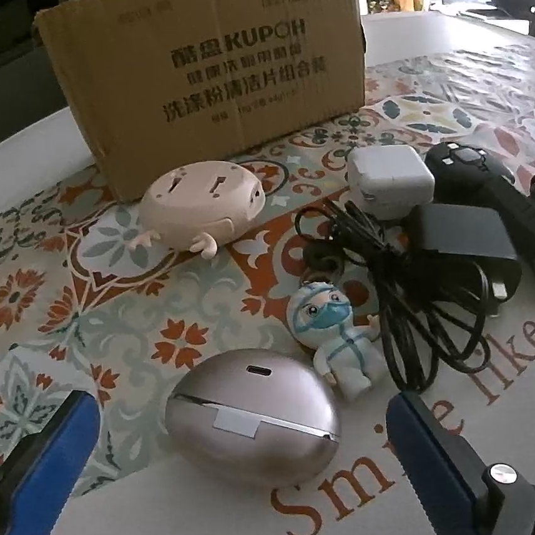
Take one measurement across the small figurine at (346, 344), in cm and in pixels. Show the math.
Actual size ≈ 4.8 cm
Edge pixels: (298, 290), (378, 380)
Size in pixels = √((378 - 298)² + (380 - 290)²) = 120 px
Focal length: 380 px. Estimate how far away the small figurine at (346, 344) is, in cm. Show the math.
Distance from the camera = focal length × actual size / size in pixels = 380 × 4.8 / 120 = 15.2 cm
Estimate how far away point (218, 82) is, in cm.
23.1
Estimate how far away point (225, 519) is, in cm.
12.2
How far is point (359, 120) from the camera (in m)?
0.294
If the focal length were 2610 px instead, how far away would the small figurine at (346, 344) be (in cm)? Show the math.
Distance from the camera = focal length × actual size / size in pixels = 2610 × 4.8 / 120 = 104.4 cm
